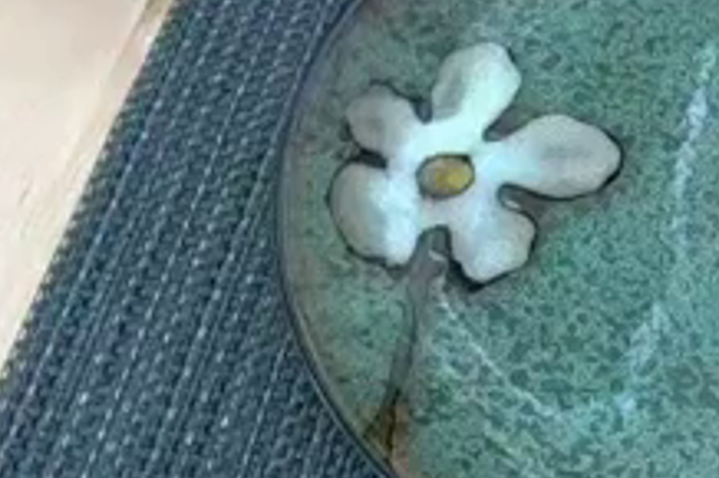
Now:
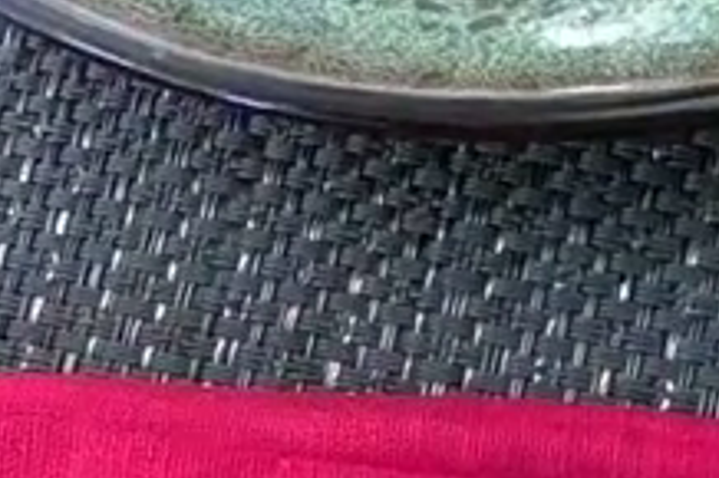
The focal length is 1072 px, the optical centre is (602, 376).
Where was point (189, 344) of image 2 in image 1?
out of view
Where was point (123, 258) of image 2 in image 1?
out of view
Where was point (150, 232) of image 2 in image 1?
out of view
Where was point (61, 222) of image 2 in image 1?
out of view
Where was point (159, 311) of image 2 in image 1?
out of view
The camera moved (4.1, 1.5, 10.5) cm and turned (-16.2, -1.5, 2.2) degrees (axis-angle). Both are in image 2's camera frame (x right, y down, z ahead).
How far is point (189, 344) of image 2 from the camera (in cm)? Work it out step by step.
Match in image 1: out of view, so can't triangulate
Estimated depth ≈ 11.4 cm
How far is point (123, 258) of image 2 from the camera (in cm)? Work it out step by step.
Match in image 1: out of view, so can't triangulate
Estimated depth ≈ 11.6 cm
